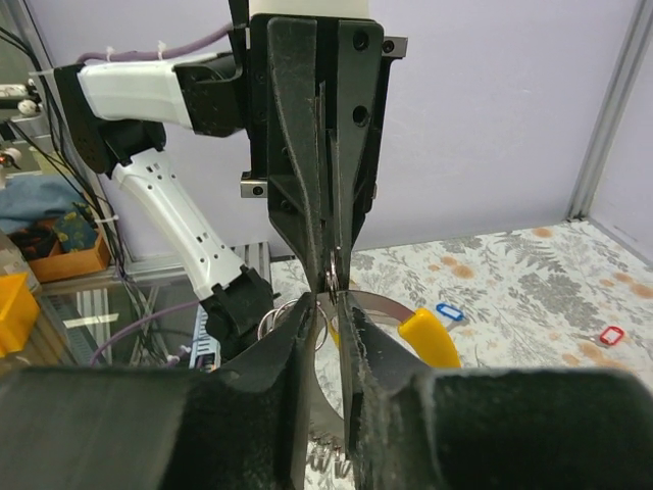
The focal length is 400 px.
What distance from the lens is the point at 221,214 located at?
812 millimetres

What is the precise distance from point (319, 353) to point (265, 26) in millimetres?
499

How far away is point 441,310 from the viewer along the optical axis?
667 millimetres

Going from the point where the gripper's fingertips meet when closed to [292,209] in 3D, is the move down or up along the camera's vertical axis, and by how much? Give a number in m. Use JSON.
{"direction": "up", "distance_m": 0.040}

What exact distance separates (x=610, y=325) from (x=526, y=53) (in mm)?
495

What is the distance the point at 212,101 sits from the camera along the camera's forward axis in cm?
30.7

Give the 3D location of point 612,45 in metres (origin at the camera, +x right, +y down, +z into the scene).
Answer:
(0.528, -0.382, 0.738)

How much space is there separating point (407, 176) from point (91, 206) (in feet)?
2.002

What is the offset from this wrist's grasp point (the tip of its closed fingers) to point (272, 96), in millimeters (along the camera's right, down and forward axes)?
(-27, -92, 41)

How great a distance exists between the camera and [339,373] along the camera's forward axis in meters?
0.576

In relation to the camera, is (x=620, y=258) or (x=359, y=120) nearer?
(x=359, y=120)

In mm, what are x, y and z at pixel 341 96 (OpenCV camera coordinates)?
(5, -69, 180)

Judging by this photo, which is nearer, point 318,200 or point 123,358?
point 318,200

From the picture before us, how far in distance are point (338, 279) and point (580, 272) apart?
2.412ft

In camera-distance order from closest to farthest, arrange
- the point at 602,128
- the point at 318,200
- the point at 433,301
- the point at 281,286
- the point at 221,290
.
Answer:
the point at 318,200
the point at 221,290
the point at 433,301
the point at 281,286
the point at 602,128

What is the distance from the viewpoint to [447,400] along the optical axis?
1.29 inches

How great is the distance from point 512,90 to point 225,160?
56.3cm

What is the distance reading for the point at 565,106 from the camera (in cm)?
79.3

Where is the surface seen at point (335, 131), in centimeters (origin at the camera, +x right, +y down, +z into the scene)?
(0.2, -5.4, 18.1)

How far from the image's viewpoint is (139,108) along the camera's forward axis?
0.389m

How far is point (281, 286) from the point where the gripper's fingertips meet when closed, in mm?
604

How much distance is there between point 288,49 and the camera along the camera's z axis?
0.577ft

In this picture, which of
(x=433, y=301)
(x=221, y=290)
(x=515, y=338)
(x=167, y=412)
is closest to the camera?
(x=167, y=412)

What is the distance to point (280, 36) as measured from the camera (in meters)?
0.174

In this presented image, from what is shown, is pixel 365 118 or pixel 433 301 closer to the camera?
pixel 365 118

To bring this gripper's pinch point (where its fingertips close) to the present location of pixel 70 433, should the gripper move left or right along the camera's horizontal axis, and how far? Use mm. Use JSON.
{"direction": "left", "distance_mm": 20}

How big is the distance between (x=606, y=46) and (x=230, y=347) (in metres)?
0.854
